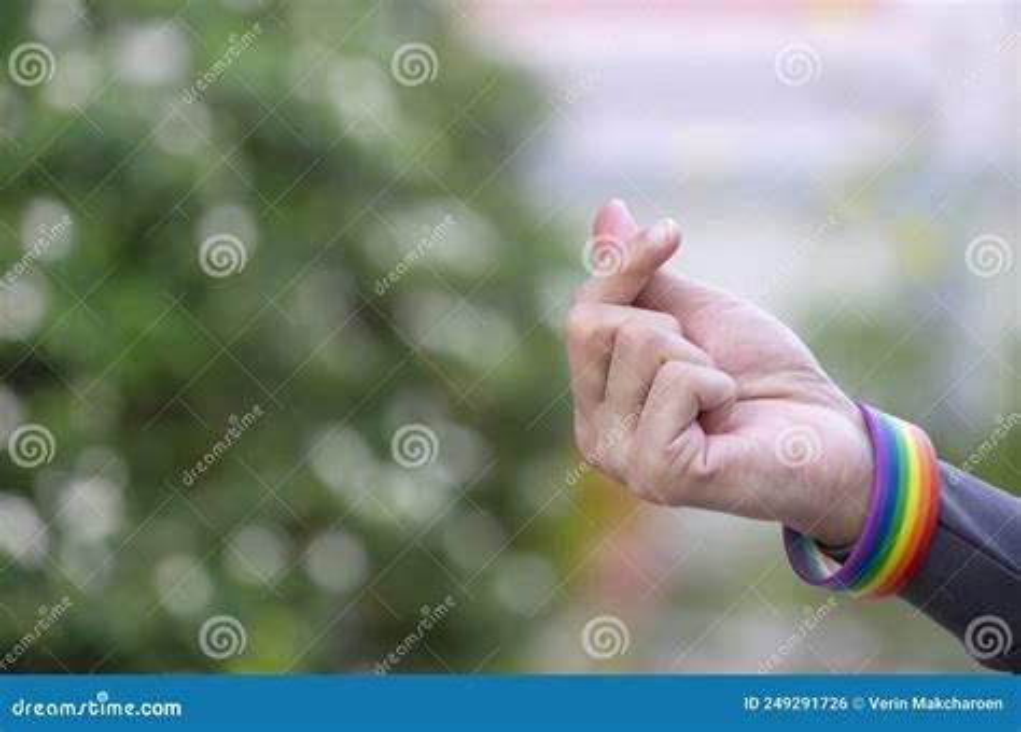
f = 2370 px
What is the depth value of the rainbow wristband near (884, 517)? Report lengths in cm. The rainbow wristband near (884, 517) sits about 78.5 centimetres away.
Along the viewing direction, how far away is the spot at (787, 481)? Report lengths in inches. It's about 30.7 inches away.
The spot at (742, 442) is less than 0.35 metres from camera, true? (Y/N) N.
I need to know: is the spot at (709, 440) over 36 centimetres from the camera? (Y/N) Y.
